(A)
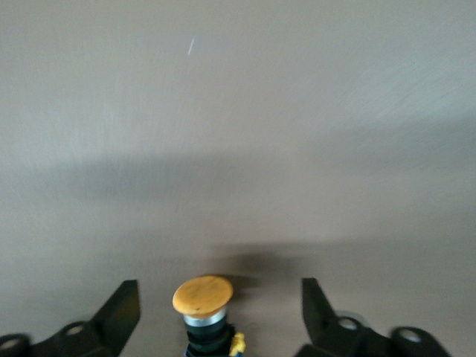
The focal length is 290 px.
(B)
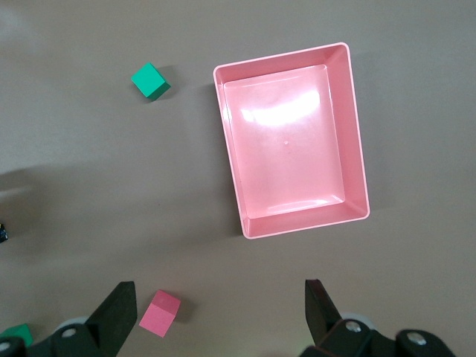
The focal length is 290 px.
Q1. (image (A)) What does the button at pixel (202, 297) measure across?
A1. approximately 0.038 m

